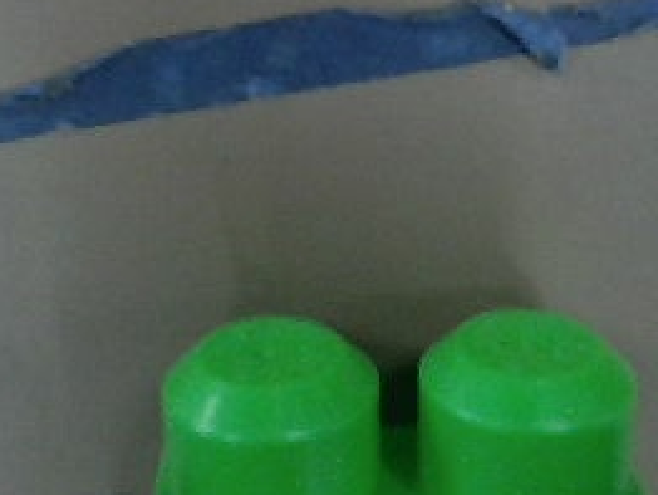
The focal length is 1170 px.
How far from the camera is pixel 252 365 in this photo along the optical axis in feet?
0.47

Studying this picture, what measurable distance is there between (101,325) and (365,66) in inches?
2.01

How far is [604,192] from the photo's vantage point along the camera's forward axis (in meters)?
0.16

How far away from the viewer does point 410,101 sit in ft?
0.49

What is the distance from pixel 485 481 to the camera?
0.459 ft

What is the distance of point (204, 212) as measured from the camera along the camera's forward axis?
0.510ft

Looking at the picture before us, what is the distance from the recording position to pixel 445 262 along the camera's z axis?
0.16 metres

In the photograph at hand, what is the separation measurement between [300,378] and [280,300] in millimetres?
22

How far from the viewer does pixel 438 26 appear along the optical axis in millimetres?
146

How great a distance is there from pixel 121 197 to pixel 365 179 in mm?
32

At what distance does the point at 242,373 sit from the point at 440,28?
0.05 m

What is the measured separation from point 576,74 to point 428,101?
0.02 meters

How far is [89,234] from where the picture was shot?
156mm

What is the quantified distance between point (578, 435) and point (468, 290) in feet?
0.10

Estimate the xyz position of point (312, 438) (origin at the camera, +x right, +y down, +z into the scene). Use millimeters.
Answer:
(-2, 22, 137)

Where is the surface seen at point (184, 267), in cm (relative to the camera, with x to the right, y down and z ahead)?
(-1.9, 0.3, 15.9)

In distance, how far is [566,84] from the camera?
15.0 cm

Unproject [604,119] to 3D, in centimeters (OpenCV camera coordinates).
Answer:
(3.6, -1.7, 15.2)
